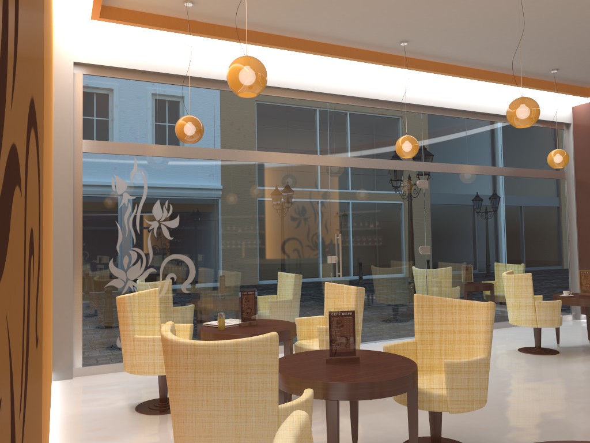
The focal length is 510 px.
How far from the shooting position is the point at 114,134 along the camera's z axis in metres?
5.94

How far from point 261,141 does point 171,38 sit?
1.65 metres

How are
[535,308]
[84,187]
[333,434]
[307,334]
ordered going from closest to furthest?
[333,434] < [307,334] < [84,187] < [535,308]

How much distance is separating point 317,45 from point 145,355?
4.35 m

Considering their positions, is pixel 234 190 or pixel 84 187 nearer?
pixel 84 187

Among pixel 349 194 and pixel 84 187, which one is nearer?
pixel 84 187

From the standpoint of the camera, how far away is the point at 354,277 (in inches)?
284

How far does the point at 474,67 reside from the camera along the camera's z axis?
7.59 meters

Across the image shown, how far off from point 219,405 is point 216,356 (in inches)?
8.5

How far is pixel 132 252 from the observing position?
5957mm

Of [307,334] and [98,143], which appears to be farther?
[98,143]

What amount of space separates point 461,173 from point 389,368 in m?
5.82

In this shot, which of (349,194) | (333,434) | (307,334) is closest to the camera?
(333,434)

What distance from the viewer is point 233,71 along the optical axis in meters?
3.61

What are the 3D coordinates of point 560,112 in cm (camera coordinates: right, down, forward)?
(470, -193, 905)

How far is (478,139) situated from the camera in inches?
327

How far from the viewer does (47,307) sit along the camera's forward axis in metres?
2.77

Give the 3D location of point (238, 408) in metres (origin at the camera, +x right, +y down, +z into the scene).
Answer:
(-0.24, 0.81, 2.23)

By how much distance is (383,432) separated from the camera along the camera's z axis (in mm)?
3796

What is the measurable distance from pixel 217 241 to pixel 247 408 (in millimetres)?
4268

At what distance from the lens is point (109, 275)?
230 inches

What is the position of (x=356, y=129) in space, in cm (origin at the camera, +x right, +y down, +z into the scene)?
(89, -132, 735)

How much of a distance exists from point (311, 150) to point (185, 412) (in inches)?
201
